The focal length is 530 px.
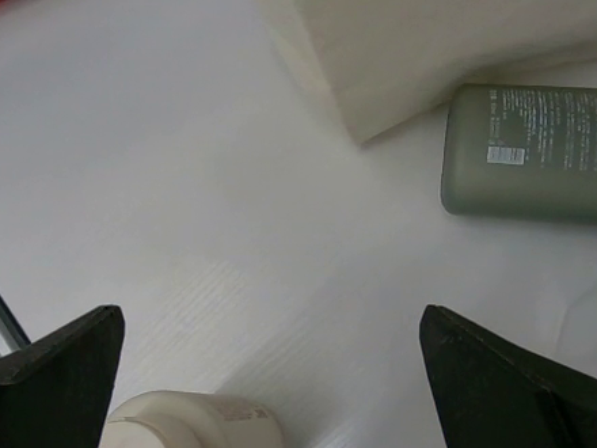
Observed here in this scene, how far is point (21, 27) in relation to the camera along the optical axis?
48.4cm

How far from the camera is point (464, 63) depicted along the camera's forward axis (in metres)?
0.308

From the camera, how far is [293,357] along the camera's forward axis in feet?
1.140

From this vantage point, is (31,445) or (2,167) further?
(2,167)

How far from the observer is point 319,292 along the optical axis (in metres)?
0.358

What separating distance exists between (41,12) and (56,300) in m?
0.274

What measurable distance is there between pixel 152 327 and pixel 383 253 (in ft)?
0.556

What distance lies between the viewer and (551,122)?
1.014 ft

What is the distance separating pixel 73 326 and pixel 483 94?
0.277 m

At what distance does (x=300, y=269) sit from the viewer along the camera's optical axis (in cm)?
36.6

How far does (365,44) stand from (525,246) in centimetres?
16.9

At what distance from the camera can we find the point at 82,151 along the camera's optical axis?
0.429 m

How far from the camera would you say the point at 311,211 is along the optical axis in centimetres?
37.8

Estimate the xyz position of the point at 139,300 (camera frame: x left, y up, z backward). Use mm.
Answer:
(116, -56, -379)

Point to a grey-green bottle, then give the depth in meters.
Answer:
(569, 152), 0.304 meters

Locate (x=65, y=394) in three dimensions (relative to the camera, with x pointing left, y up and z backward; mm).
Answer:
(50, -36, -109)

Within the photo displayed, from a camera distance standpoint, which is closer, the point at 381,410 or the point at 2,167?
the point at 381,410

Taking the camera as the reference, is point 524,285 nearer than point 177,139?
Yes
